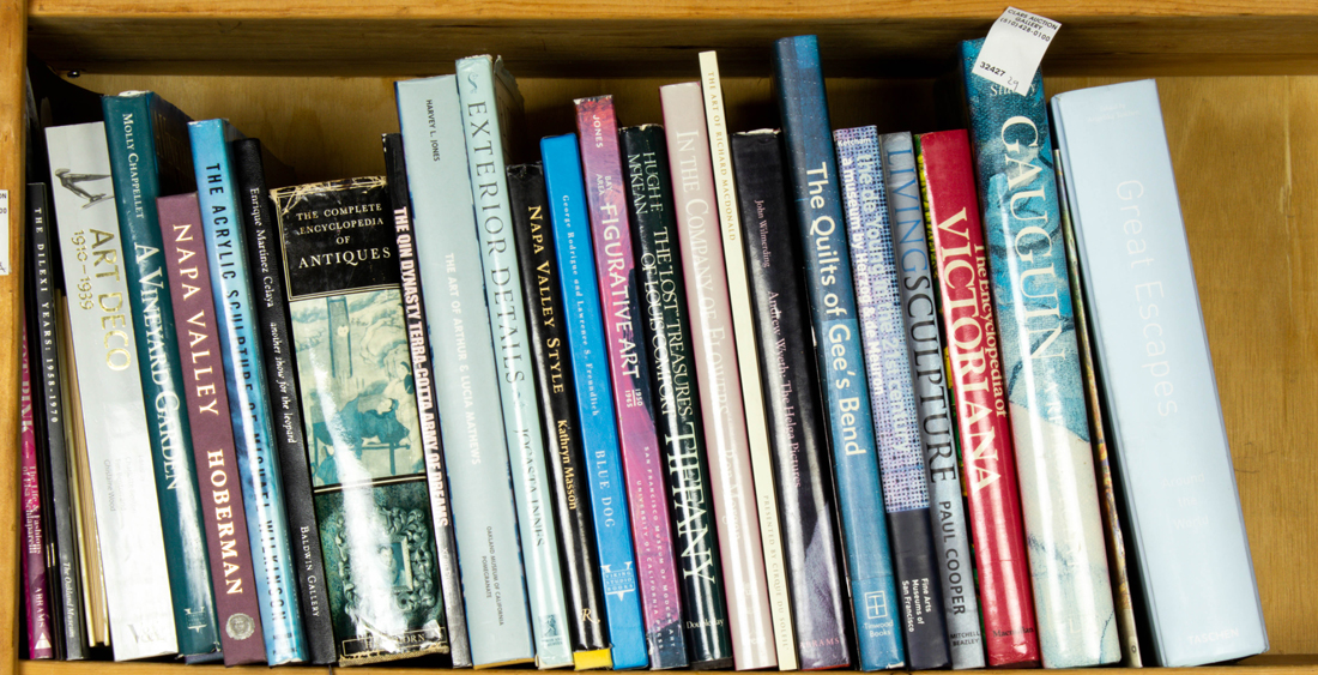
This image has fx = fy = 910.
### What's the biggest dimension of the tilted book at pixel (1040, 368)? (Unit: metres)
I'd say 0.318 m.

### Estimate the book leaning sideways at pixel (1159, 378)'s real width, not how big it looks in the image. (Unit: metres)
It measures about 0.054 m.

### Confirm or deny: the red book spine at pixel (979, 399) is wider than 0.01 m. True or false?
True

